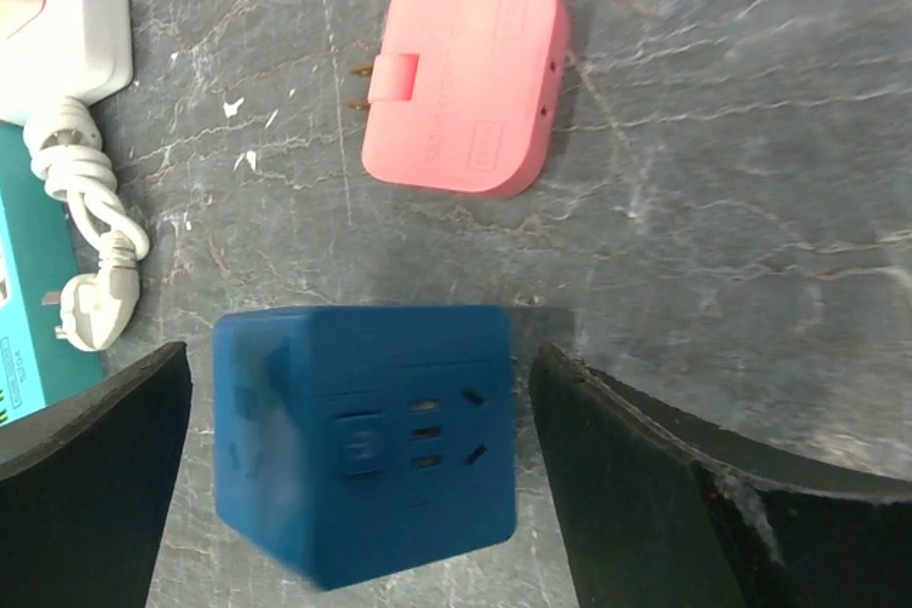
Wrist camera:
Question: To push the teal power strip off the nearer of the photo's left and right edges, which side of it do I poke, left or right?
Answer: right

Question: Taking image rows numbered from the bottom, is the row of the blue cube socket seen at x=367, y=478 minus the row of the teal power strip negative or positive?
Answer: negative

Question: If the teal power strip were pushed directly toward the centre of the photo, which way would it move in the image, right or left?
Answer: right

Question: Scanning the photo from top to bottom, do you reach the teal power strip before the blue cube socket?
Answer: yes

